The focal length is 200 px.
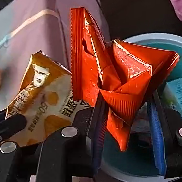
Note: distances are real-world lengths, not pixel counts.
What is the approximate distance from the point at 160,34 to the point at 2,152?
0.296 metres

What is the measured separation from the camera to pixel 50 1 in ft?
1.370

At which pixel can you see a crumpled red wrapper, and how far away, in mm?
(121, 72), 113 mm

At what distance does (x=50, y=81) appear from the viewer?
0.211 metres

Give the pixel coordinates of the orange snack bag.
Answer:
(42, 95)

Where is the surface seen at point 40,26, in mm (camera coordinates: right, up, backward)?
(-103, 121, -376)

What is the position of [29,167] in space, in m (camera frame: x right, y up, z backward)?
(-0.026, -0.033, -0.079)

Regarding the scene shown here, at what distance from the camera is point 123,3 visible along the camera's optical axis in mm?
997

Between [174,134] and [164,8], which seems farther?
[164,8]

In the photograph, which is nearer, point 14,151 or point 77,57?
point 14,151

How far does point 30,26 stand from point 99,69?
1.079ft

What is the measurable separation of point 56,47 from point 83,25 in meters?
0.238

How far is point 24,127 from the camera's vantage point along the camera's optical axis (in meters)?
0.213

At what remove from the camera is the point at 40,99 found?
216 mm

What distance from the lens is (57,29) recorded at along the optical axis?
15.12 inches

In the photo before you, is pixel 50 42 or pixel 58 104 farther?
pixel 50 42

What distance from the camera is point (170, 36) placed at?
0.294 meters

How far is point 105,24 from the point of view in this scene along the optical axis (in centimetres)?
57.3

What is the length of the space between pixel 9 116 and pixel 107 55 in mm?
152
